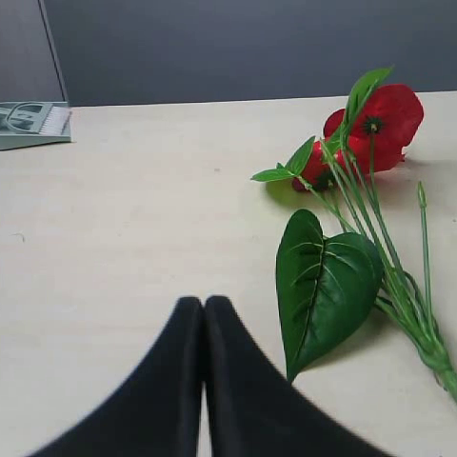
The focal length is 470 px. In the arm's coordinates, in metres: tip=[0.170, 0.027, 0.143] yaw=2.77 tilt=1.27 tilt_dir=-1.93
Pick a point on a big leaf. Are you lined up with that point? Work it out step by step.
Big leaf: pixel (323, 280)
Going straight down, the gripper lands: below the image
Gap right in the image: about 0.077 m
Gap up in the image: about 0.144 m
Image right, in the arm's axes = (cos(yaw), sin(yaw)) = (cos(2.77), sin(2.77)) = (-0.932, 0.363)
Image up, in the arm's axes = (-sin(yaw), cos(yaw)) = (-0.363, -0.932)
Move = gap right * image right + gap up * image up = 0.077 * (-0.932, 0.363) + 0.144 * (-0.363, -0.932) = (-0.124, -0.106) m
Goal = tip + move = (0.170, 0.027) + (-0.124, -0.106) = (0.046, -0.079) m
Distance to move = sqrt((-0.124)^2 + (-0.106)^2) = 0.163 m
Lined up (within 0.02 m)? 0.163 >= 0.02, so no
